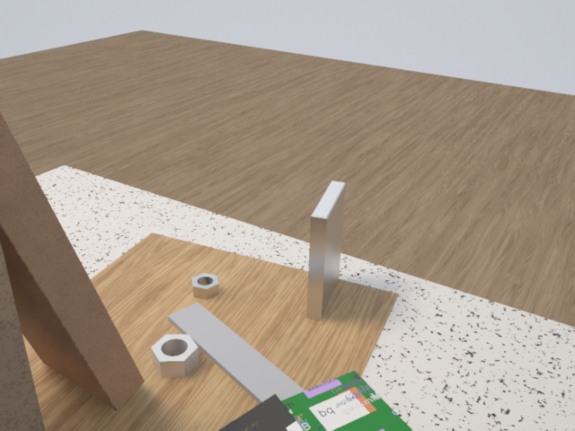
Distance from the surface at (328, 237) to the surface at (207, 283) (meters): 0.112
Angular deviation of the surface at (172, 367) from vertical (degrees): 0
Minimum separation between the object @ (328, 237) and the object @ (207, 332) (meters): 0.052
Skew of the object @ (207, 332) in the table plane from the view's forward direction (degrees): 42
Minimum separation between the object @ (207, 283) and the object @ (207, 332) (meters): 0.010
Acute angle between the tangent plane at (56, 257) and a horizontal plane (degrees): 90
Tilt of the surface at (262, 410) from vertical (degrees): 74
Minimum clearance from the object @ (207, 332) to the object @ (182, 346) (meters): 0.006
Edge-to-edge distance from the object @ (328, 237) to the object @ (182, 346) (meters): 0.086
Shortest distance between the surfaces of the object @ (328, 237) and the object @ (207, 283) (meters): 0.071
